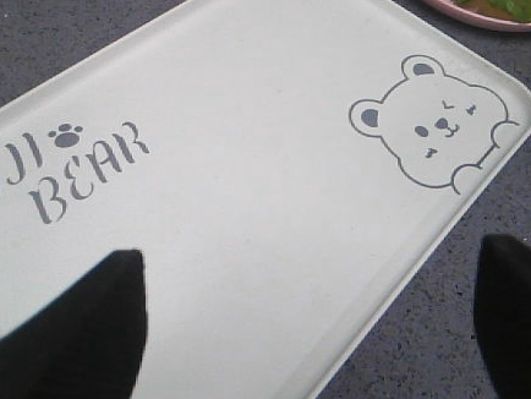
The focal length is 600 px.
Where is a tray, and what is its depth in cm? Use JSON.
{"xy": [246, 140], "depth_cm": 41.8}
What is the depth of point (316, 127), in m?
0.432
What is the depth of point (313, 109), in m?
0.443
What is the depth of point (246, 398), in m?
0.319
